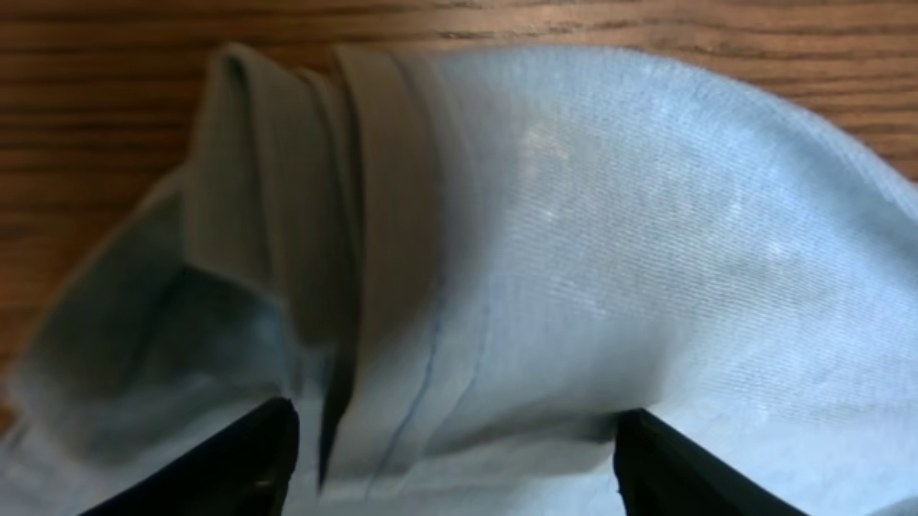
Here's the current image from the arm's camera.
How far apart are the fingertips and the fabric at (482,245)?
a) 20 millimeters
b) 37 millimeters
b) 37 millimeters
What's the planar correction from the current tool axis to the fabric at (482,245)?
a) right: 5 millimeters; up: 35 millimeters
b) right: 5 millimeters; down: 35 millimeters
a) right: 5 millimeters; up: 35 millimeters
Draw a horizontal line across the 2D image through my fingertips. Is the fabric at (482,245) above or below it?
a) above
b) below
a) above
